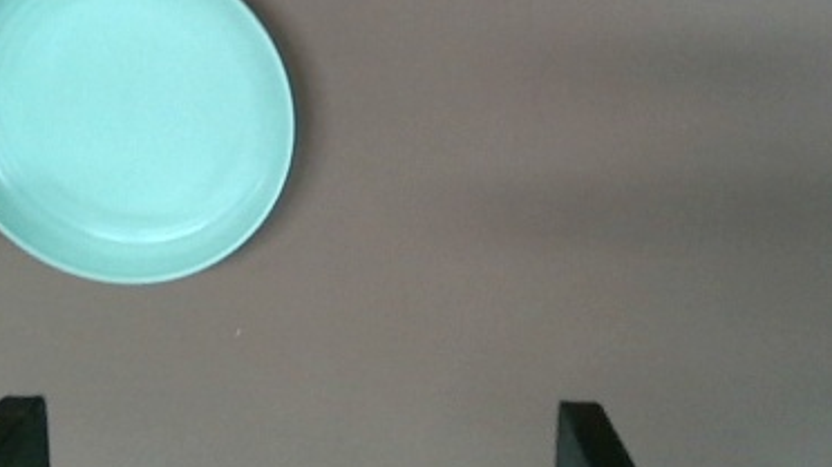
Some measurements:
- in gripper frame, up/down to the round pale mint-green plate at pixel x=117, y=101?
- up: 0.9 inches
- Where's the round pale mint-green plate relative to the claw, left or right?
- left
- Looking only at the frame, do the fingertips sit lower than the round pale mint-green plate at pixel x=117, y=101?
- yes
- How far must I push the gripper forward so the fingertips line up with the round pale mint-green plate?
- 13.5 inches
